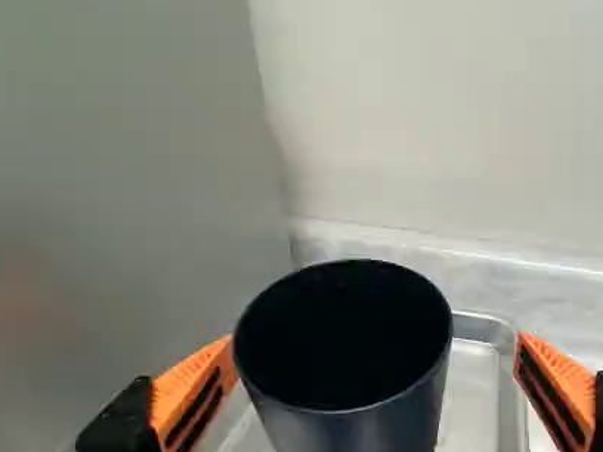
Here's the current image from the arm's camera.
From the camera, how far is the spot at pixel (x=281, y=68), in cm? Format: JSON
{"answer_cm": 36.5}
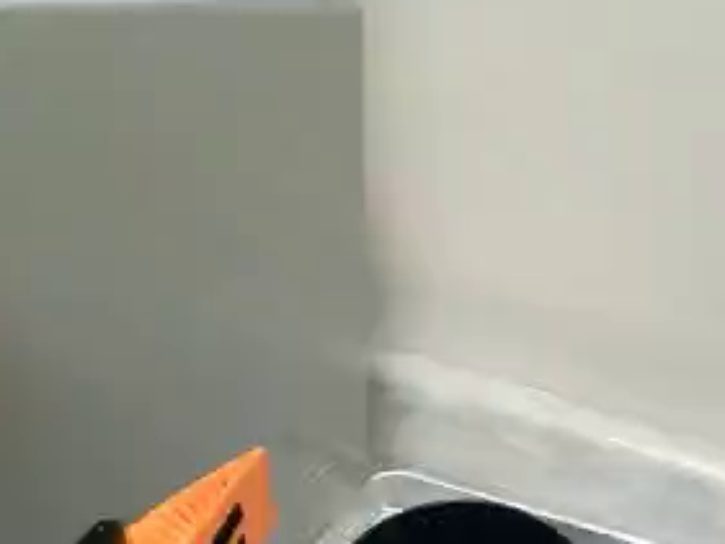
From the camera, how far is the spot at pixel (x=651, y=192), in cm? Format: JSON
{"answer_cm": 32.0}
